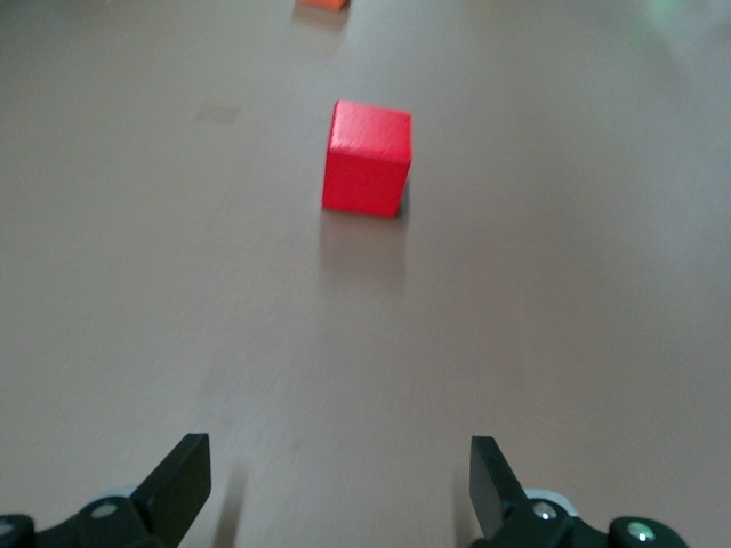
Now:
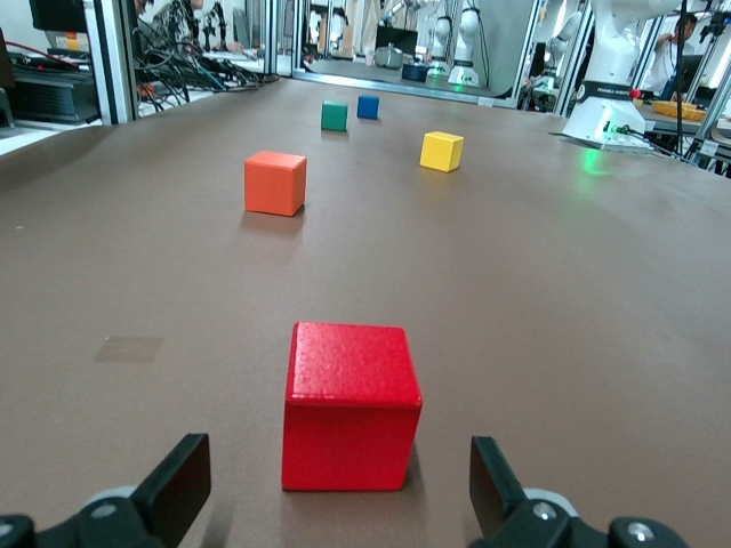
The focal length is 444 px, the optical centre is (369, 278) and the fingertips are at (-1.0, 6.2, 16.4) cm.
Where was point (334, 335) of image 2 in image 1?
[361, 111]
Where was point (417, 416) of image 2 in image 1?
[407, 169]
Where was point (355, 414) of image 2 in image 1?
[368, 163]
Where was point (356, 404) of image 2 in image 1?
[369, 156]
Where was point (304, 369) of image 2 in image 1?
[339, 131]
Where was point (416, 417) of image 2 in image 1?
[406, 170]
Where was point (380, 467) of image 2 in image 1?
[382, 200]
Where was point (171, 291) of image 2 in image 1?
[241, 72]
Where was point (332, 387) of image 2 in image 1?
[355, 144]
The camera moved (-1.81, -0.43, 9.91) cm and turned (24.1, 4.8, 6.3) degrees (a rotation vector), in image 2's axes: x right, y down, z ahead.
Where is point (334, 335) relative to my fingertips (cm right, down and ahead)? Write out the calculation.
Match in image 1: (361, 111)
Lens distortion: small
Corrected for the turn = (361, 111) rotated by (-24.1, -4.8, -6.3) degrees = (318, 308)
Disparity in y = 308 - 335 = -27 px
Pixels from centre = 308 - 278 = 30 px
Depth = (focal length × move down - pixels from centre × move ahead) / disparity = (444 × (-0.43) - 30 × 9.91) / (-27) = (-190.92 - 297.3) / (-27) = -488.22 / (-27) = 18.1 cm
Right of the camera = (x - centre x) × depth / focal length = (334 - 369) × 18.1 / 444 = -1.4 cm
Down from the camera = (y - centre y) × depth / focal length = (335 - 278) × 18.1 / 444 = 2.3 cm
Offset = (right, down, depth) - fingertips = (-1.4, 2.3, 18.1) - (-1.0, 6.2, 16.4) = (-0.4, -3.9, 1.7) cm
Between the fingers? no
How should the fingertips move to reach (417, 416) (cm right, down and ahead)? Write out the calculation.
Match in image 1: (407, 169)
Lens distortion: small
Corrected for the turn = (407, 169) rotated by (-24.1, -4.8, -6.3) degrees = (367, 357)
Disparity in y = 357 - 416 = -59 px
Pixels from centre = 357 - 278 = 79 px
Depth = (focal length × move down - pixels from centre × move ahead) / disparity = (444 × (-0.43) - 79 × 9.91) / (-59) = (-190.92 - 782.89) / (-59) = -973.81 / (-59) = 16.5 cm
Right of the camera = (x - centre x) × depth / focal length = (417 - 369) × 16.5 / 444 = 1.8 cm
Down from the camera = (y - centre y) × depth / focal length = (416 - 278) × 16.5 / 444 = 5.1 cm
Offset = (right, down, depth) - fingertips = (1.8, 5.1, 16.5) - (-1.0, 6.2, 16.4) = (2.8, -1.1, 0.1) cm
Between the fingers? maybe
